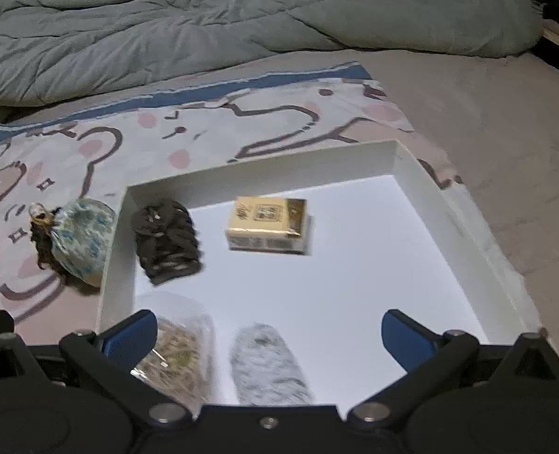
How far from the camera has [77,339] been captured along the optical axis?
0.076 meters

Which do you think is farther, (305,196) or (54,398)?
(305,196)

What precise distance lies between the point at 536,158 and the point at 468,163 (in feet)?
0.485

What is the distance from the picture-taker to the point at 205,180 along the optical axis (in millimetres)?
375

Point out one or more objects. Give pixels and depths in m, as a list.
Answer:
- rumpled grey duvet [217, 13]: 0.681 m
- blue-patterned cloth pouch [84, 240]: 0.296 m
- yellow box [267, 224]: 0.331 m

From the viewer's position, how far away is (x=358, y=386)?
0.807 ft

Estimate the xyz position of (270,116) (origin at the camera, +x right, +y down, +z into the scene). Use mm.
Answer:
(-14, -170, 515)

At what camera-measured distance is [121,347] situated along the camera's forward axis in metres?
0.095

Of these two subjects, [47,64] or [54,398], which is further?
[47,64]

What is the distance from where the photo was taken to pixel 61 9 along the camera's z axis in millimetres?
723

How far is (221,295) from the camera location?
1.025 feet

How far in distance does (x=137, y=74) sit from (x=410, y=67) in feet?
1.981

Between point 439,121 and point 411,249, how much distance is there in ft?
1.013

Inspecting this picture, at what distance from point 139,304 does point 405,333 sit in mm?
271

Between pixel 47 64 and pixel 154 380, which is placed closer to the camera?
pixel 154 380

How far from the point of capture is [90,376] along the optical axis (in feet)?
0.206

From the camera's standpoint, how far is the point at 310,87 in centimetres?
55.6

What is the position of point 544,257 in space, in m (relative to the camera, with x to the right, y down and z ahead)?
(0.322, 0.038, 0.331)
